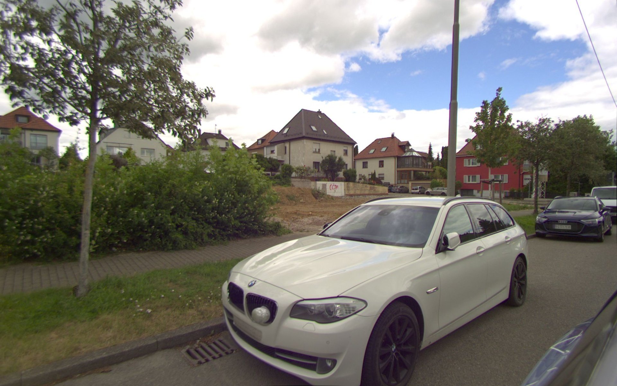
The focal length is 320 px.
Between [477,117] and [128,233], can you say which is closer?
[128,233]

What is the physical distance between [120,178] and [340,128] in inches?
1938

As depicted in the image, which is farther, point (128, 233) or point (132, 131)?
point (132, 131)

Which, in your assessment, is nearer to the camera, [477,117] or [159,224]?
[159,224]

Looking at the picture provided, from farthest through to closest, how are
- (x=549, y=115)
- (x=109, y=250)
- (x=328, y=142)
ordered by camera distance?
(x=328, y=142) > (x=549, y=115) > (x=109, y=250)

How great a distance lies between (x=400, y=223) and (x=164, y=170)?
215 inches

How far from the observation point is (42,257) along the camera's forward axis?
5.81 metres

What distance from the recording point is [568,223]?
10.3 m

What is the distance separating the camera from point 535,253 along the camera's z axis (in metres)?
8.00

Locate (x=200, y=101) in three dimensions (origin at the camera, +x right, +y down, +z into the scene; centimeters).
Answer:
(-130, -106, 400)

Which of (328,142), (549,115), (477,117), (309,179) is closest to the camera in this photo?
(477,117)

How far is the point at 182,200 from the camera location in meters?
7.77

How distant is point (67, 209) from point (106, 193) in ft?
2.43

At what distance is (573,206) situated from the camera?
36.1ft

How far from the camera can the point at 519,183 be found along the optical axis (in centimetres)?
5126

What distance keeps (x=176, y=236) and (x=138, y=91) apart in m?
4.02

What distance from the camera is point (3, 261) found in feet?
18.0

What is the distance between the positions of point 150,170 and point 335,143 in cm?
4578

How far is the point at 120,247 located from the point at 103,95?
379 cm

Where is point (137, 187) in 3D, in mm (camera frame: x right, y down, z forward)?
(-3622, -37, 6919)

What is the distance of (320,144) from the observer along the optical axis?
49210 millimetres

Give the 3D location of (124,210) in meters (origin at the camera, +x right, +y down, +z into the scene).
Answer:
(-3.99, 0.45, 7.09)

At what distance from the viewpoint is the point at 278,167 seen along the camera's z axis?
160 ft
